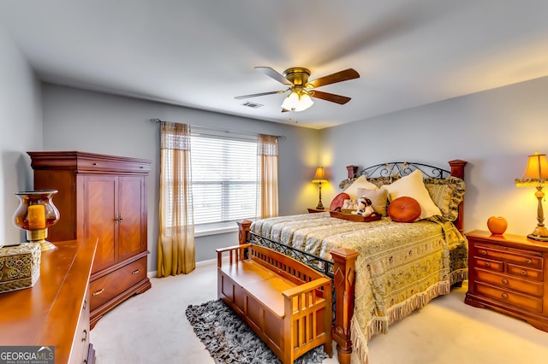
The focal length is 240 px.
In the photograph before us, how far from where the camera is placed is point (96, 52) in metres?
2.13

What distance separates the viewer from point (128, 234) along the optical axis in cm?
283

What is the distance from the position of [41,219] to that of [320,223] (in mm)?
2451

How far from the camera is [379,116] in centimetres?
423

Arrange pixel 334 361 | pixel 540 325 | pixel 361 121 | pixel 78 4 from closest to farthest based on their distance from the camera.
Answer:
pixel 78 4, pixel 334 361, pixel 540 325, pixel 361 121

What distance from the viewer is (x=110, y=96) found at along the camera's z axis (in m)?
3.17

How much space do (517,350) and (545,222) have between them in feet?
5.05

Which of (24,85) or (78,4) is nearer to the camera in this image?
(78,4)

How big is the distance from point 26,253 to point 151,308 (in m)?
1.97

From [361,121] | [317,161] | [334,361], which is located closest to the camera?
[334,361]

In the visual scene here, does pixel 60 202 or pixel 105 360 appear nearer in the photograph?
pixel 105 360

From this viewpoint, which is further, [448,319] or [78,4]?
[448,319]

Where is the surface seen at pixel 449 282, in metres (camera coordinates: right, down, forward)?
(2.08, 1.19, 2.85)

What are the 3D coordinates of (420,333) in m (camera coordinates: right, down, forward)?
(1.34, 1.38, 2.20)

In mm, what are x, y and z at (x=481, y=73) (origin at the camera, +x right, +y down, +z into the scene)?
(2191, -1143, 2545)

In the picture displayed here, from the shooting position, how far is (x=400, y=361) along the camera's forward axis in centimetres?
187

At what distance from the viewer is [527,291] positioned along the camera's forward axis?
92.0 inches

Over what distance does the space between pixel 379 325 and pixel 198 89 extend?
3137 mm

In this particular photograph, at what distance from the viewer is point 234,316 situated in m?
2.43

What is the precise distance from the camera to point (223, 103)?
355 centimetres

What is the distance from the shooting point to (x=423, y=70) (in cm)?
247

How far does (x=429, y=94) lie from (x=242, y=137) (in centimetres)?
287

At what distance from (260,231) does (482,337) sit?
231 centimetres
